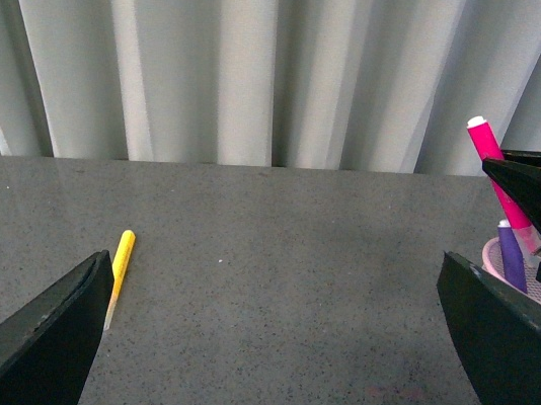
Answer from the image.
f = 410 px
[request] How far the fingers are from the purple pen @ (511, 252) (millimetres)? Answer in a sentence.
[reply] From the end effector fingertips to the purple pen @ (511, 252) it is 332 millimetres.
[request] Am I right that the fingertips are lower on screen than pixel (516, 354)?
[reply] No.
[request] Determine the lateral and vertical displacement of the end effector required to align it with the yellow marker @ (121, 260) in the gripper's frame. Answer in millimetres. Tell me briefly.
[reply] You'd move 134 millimetres left and 227 millimetres down.
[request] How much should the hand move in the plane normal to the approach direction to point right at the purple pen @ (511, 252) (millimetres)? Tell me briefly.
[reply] Move 227 millimetres right and 153 millimetres down.
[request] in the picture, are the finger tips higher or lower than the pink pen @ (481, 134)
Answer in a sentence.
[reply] The finger tips are lower in the picture.
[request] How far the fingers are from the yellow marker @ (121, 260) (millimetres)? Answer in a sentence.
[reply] From the end effector fingertips to the yellow marker @ (121, 260) it is 374 millimetres.
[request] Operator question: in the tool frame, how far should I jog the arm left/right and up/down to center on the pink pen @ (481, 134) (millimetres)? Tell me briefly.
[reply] The gripper should go 181 millimetres right and 52 millimetres down.
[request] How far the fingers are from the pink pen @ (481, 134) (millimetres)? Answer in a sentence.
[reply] From the end effector fingertips to the pink pen @ (481, 134) it is 281 millimetres.
